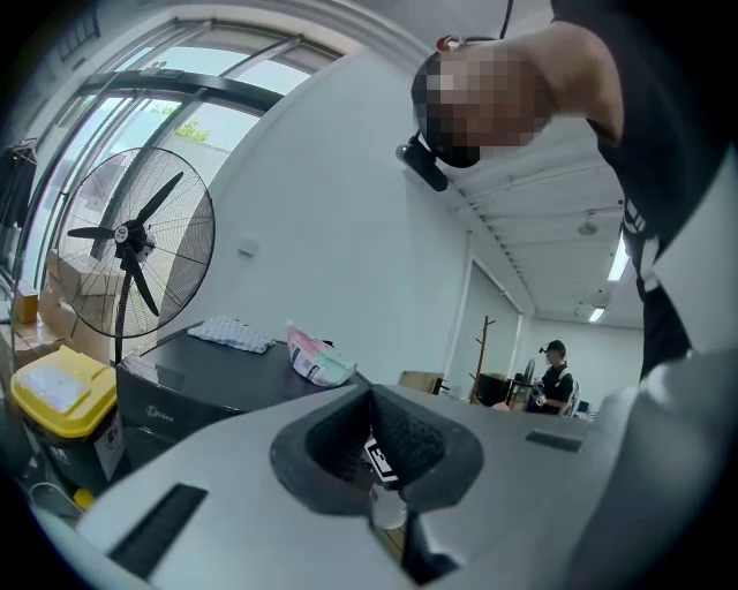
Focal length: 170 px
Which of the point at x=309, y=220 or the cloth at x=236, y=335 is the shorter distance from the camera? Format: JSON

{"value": "cloth at x=236, y=335"}

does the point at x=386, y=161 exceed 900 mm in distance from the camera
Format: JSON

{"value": true}

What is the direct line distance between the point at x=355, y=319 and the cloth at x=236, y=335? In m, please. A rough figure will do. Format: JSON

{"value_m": 0.95}

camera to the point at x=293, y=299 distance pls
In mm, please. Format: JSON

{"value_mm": 1126}

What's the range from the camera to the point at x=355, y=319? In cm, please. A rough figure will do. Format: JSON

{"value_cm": 136}

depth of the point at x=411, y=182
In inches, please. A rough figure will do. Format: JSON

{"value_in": 62}

